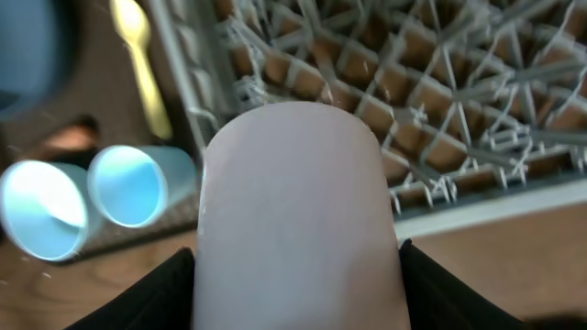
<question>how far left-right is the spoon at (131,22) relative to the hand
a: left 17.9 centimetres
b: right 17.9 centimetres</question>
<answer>a: left 17.9 centimetres</answer>
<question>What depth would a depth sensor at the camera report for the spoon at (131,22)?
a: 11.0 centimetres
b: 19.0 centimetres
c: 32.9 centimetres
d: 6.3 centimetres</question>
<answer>c: 32.9 centimetres</answer>
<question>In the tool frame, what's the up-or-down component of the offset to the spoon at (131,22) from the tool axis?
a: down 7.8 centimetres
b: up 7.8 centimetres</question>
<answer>b: up 7.8 centimetres</answer>
